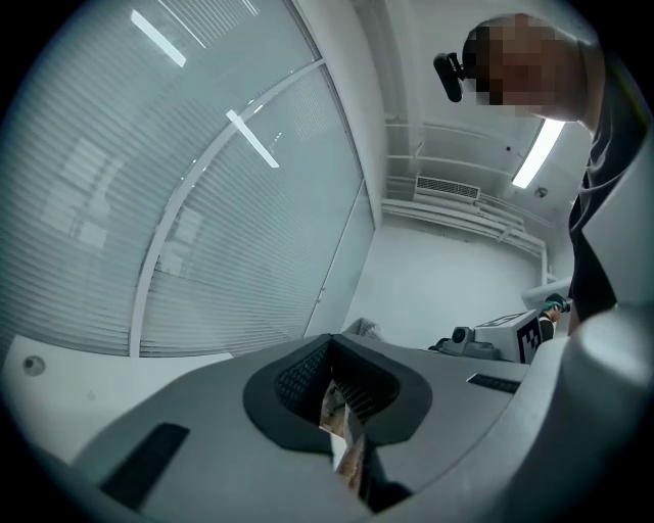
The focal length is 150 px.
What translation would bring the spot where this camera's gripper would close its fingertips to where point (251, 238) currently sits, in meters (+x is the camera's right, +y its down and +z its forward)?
(-0.318, -0.144, 0.478)

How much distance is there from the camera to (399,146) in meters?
1.87

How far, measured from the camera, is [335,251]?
4.161 feet

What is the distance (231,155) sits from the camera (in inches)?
16.15

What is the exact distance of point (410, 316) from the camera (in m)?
1.87

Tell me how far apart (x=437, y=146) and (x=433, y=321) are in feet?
8.09

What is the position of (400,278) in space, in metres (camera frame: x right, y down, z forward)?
(1.028, 0.255, 2.069)

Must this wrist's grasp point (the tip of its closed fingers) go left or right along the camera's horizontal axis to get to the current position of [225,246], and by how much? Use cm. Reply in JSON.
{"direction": "left", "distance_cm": 37.9}

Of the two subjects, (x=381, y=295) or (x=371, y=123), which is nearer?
(x=371, y=123)

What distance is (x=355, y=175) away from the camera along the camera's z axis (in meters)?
1.24

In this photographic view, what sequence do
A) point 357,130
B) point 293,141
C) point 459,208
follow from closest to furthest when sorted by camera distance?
1. point 293,141
2. point 357,130
3. point 459,208

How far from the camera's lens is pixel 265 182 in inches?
22.15

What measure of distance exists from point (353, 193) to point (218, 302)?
126.3 cm

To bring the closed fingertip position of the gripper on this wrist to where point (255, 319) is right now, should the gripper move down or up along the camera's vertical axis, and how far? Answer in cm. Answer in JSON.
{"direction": "down", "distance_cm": 24.0}

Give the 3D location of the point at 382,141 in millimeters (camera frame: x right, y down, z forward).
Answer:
(705, -1538, 1631)

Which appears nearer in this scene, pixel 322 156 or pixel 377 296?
pixel 322 156

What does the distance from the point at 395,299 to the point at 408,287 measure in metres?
0.25

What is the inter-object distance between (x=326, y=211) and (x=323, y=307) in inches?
31.85

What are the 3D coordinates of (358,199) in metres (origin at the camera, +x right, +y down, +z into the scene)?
(0.293, -0.591, 1.418)

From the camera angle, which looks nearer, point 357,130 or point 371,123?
point 357,130

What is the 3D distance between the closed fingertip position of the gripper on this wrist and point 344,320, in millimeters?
2096

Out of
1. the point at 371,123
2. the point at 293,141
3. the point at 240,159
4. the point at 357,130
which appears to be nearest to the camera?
the point at 240,159

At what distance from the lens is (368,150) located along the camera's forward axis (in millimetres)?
1309

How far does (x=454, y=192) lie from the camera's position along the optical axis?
5.124ft

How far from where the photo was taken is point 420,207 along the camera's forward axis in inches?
76.27

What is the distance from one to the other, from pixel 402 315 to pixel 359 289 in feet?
2.26

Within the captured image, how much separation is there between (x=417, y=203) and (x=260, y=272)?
223.0 cm
